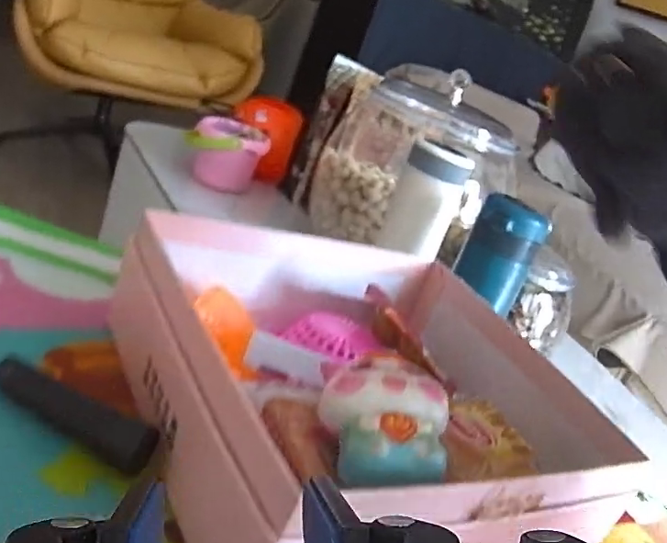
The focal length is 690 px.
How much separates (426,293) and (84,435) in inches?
9.43

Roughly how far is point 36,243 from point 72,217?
4.535 feet

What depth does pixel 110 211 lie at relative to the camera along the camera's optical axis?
1.182 meters

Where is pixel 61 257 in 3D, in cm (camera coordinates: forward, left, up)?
(38.4, 16.0, 1.0)

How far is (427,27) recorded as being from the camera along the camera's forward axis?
229.4cm

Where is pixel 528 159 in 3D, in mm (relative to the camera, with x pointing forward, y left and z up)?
(2335, -692, 396)

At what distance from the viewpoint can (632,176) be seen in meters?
0.205

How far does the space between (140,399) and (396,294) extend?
0.614 feet

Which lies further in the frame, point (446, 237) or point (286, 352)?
point (446, 237)

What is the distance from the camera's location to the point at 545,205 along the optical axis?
1788 mm

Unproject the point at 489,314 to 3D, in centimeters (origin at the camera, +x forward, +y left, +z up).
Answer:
(38.1, -8.8, -2.3)

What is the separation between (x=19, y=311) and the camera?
1.043 feet

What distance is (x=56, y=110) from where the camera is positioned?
97.38 inches

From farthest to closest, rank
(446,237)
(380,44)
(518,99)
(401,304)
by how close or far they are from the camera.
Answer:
(518,99) > (380,44) > (446,237) > (401,304)

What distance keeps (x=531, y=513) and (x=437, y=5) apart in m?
2.299

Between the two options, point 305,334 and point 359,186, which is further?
point 359,186

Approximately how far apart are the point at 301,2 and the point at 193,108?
234.6cm

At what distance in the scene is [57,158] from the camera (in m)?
2.031

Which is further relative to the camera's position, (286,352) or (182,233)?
(182,233)

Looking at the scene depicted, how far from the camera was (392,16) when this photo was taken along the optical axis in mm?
2217

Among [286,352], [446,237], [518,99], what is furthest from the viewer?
[518,99]

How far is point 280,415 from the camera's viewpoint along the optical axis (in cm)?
25.9

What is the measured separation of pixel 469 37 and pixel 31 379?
7.874 feet
